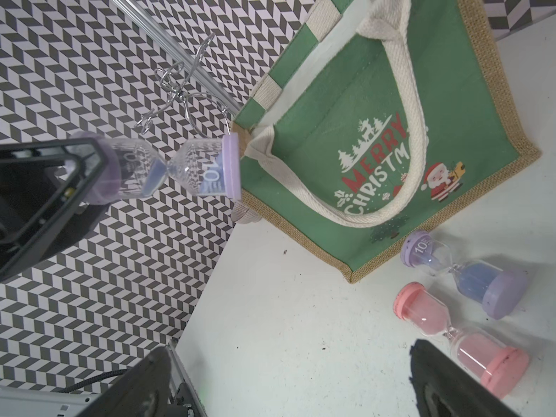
- If the camera pans steadily, which direction, right or left, keeps the pink hourglass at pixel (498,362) in view the longest?
= right
- Relative to the pink hourglass, is steering to the right a move away from or toward it?
= toward
